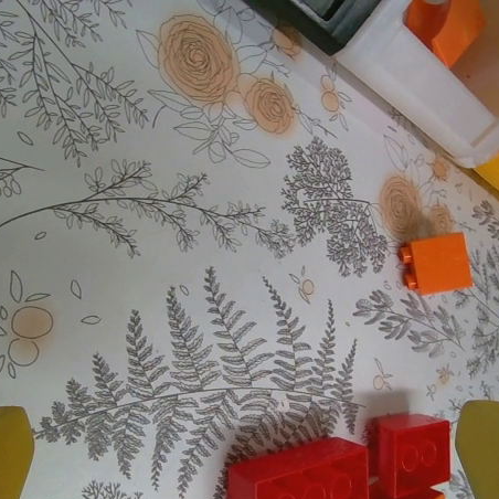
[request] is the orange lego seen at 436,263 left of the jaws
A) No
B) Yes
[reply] A
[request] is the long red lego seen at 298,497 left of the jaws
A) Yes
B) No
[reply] B
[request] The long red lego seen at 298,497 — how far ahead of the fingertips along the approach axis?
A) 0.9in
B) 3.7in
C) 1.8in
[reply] C
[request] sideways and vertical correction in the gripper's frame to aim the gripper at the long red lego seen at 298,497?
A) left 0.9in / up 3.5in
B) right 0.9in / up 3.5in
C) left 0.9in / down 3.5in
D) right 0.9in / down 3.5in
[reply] D
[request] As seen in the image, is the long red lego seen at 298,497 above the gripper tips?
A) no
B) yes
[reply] A
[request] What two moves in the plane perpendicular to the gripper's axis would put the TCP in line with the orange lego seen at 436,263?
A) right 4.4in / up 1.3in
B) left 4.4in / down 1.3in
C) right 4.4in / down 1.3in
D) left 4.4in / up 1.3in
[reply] C
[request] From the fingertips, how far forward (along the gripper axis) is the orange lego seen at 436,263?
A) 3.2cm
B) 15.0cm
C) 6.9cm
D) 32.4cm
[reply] B
